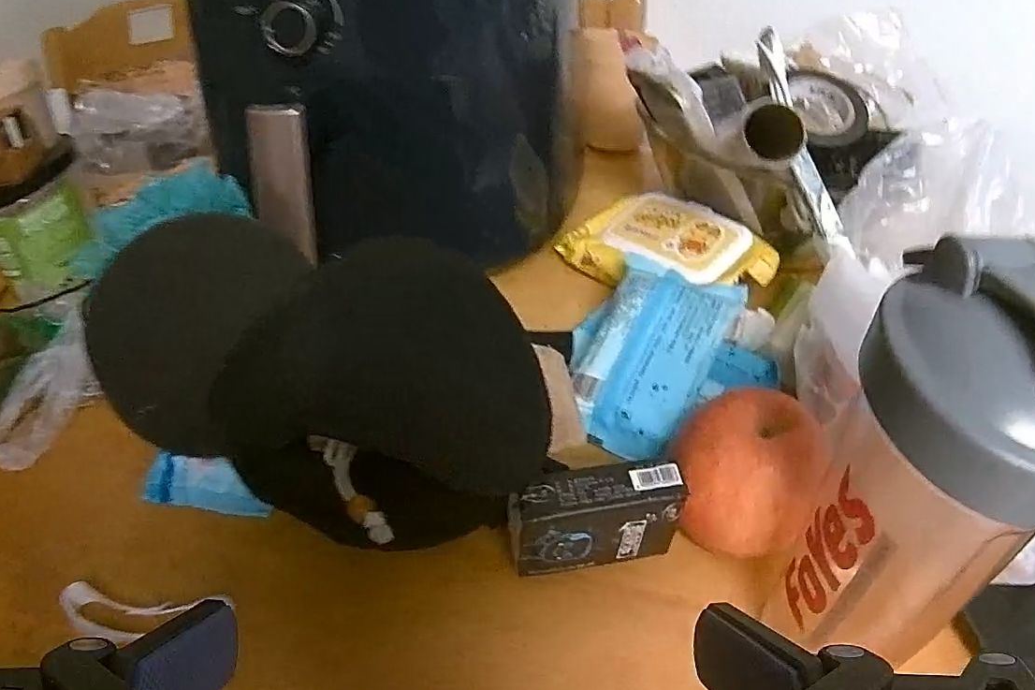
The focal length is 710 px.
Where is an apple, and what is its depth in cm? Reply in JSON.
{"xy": [749, 470], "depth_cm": 27.3}
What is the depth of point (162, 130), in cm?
57.8
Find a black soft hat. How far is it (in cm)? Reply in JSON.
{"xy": [376, 387], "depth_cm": 25.5}
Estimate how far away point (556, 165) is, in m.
0.43
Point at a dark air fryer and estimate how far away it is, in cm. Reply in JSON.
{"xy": [384, 32], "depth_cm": 31.9}
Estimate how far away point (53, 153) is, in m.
0.41
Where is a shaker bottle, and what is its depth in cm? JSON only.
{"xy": [974, 452], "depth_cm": 14.0}
